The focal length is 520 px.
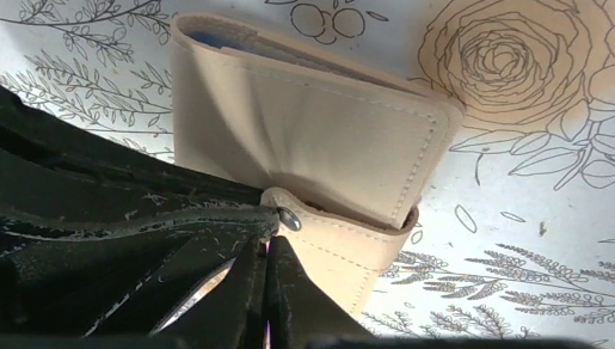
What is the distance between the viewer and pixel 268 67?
126 millimetres

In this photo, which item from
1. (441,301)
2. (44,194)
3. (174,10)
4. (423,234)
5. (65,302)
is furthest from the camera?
(441,301)

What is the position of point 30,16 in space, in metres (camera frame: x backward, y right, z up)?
(-0.162, -0.090, 0.051)

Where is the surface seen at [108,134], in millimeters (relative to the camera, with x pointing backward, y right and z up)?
(-192, -76, 15)

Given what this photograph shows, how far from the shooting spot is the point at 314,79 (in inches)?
4.94

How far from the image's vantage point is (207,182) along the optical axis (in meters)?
0.144

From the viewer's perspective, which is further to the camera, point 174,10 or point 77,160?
point 174,10

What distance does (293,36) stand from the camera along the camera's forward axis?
0.137m

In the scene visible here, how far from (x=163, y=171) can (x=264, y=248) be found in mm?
33

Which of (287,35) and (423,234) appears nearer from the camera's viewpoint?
(287,35)

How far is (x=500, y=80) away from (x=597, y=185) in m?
0.041

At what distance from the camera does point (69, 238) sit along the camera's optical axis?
0.310ft

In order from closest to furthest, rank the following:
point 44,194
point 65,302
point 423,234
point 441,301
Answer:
point 44,194
point 65,302
point 423,234
point 441,301

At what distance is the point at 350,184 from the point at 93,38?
0.305 feet

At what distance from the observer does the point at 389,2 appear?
12.2 centimetres

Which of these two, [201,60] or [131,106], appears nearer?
[201,60]

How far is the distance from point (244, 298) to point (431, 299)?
12.2 cm

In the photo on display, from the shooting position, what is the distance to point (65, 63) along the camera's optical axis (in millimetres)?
172

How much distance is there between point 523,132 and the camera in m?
0.136

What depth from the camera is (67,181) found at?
0.102 meters

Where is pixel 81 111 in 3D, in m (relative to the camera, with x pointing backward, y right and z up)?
(-0.188, -0.085, 0.024)

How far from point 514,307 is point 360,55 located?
0.112 metres

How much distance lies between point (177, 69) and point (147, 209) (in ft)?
0.143
